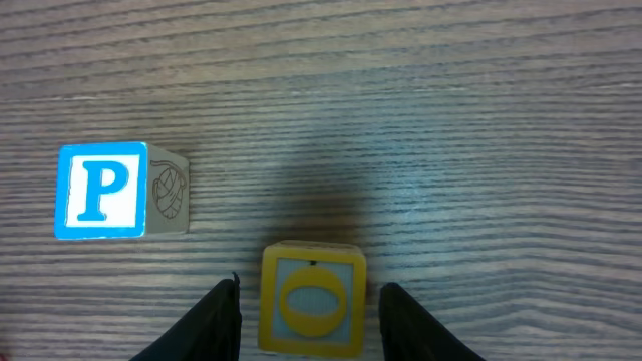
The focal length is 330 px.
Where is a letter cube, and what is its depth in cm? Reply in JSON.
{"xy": [123, 179], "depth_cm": 10.0}
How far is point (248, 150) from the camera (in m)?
0.13
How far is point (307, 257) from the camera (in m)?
0.09
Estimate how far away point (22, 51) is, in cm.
14.3
